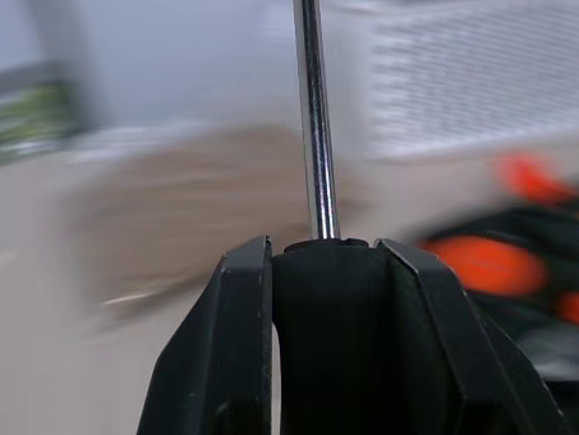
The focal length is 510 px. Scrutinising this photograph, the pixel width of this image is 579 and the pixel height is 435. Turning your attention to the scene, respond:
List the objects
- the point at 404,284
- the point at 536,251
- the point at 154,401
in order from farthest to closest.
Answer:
the point at 536,251 → the point at 404,284 → the point at 154,401

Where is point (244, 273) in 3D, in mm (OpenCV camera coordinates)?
(-7, 9, 81)

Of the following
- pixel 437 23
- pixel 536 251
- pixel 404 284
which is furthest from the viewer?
pixel 437 23

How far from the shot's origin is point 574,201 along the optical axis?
318mm

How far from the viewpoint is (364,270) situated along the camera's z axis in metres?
0.086

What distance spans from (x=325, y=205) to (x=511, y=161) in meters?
0.310

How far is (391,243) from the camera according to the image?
9.5 centimetres

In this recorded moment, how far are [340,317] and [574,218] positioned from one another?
26.9cm

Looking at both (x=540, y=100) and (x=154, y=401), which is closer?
(x=154, y=401)

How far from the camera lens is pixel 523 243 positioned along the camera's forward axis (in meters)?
0.286

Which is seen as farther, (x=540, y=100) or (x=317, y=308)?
(x=540, y=100)

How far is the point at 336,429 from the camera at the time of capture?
0.079 m

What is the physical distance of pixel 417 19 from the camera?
36.8cm

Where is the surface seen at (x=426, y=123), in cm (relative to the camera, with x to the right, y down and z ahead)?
(11.0, -7.6, 41.1)

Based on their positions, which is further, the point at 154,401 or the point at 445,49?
the point at 445,49

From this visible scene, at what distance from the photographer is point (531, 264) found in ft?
0.887

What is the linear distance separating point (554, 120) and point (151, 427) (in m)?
0.453

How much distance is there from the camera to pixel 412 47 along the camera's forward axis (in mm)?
378

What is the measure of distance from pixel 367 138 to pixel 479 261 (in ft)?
0.585

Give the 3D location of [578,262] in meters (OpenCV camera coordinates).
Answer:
(0.154, 0.024, 0.268)

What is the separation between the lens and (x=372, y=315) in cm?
8.3

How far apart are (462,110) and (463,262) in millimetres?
179

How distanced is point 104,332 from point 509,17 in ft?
1.175
